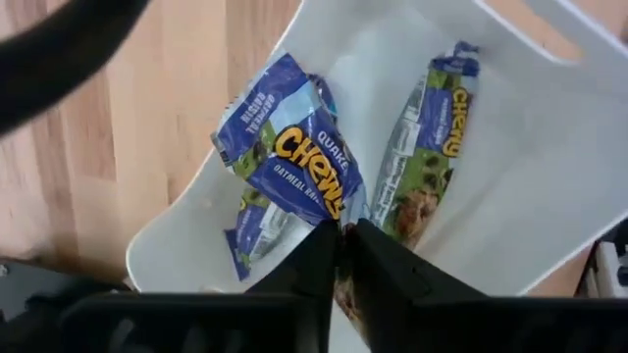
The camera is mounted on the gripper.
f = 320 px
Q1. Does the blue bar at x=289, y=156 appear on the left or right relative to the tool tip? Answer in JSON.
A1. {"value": "left"}

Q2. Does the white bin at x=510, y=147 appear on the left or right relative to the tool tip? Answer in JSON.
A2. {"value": "right"}

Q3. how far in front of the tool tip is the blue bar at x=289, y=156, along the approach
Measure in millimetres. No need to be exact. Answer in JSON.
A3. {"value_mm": 9}

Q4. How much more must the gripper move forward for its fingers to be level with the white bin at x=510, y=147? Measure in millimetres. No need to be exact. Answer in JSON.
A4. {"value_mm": 80}

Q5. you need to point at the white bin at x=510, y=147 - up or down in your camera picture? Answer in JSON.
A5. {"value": "up"}

